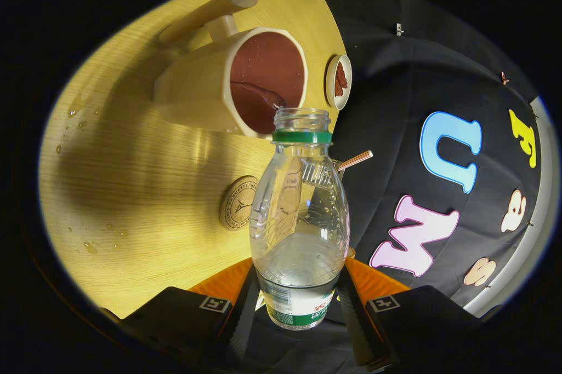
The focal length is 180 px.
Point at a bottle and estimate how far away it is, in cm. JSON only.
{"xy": [299, 217], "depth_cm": 9.0}
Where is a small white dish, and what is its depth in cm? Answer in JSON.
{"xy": [341, 99], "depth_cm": 51.4}
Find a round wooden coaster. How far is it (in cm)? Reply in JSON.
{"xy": [236, 202], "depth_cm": 22.6}
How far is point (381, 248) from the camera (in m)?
0.589
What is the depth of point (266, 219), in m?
0.093
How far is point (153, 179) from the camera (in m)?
0.120
